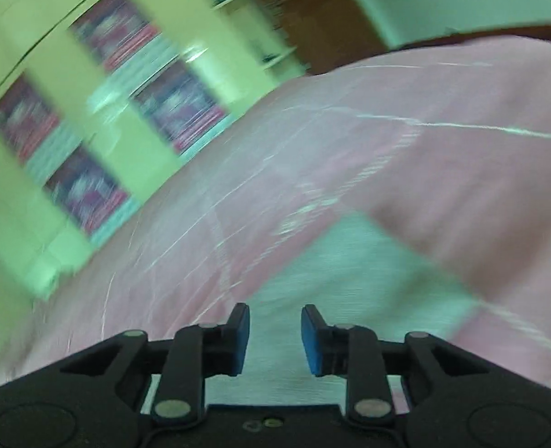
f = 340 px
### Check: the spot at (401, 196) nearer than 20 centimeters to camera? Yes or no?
No.

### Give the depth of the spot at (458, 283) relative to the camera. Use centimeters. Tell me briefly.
The distance from the camera to the spot at (458, 283) is 18.8 centimeters.

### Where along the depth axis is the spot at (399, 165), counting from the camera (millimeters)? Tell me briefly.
From where the picture was taken, the spot at (399, 165) is about 328 millimeters away.

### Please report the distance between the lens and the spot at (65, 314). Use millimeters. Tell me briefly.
From where the picture was taken, the spot at (65, 314) is about 837 millimeters away.

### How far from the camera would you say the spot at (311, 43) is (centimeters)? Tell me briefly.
The z-distance from the camera to the spot at (311, 43) is 232.2 centimeters.

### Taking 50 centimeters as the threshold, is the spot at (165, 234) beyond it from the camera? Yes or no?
Yes.

